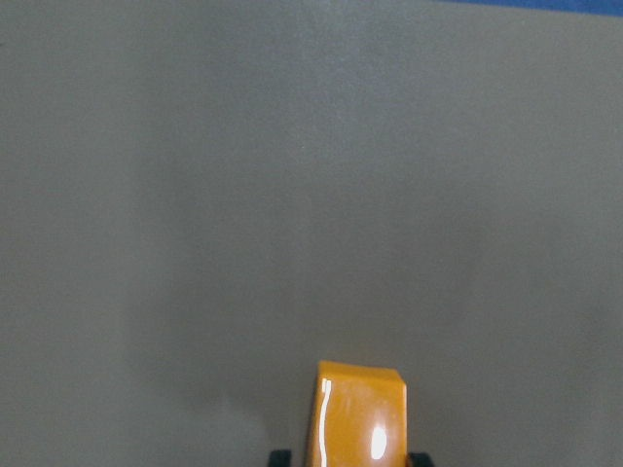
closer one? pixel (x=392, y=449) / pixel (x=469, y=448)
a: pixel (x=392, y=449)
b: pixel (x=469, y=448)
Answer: a
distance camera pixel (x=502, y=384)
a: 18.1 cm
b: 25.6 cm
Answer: a
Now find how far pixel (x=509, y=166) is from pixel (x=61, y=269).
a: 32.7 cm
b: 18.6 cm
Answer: b
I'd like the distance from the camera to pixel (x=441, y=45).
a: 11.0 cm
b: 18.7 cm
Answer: b
